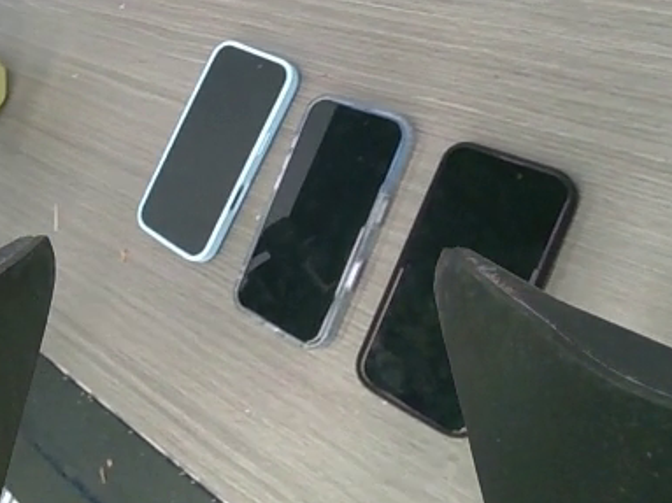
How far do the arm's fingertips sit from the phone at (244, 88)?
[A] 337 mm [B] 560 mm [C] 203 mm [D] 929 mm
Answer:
A
